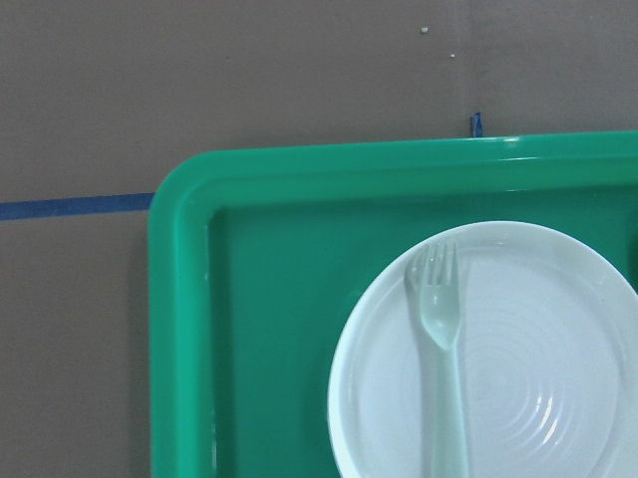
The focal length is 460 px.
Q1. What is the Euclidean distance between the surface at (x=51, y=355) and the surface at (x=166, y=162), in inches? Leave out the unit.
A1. 4.8

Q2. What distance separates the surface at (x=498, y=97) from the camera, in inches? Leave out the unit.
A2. 11.0

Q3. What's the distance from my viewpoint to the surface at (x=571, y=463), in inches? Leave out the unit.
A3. 9.9

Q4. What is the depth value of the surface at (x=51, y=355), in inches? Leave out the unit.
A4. 9.9

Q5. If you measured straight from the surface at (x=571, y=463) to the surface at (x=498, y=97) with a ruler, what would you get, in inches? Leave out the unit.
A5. 8.4

